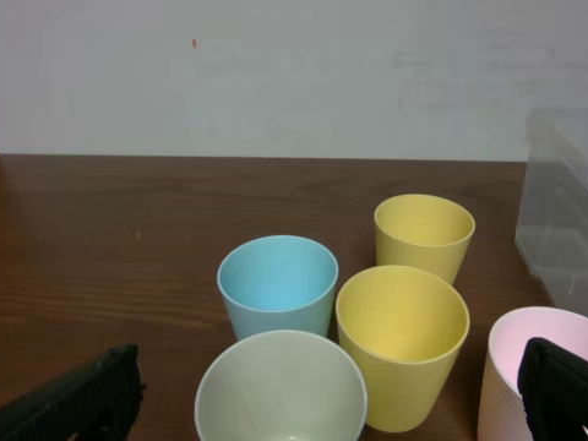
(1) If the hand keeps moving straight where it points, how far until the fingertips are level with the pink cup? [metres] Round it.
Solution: Roughly 0.10 m.
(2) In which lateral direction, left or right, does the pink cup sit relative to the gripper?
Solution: Right.
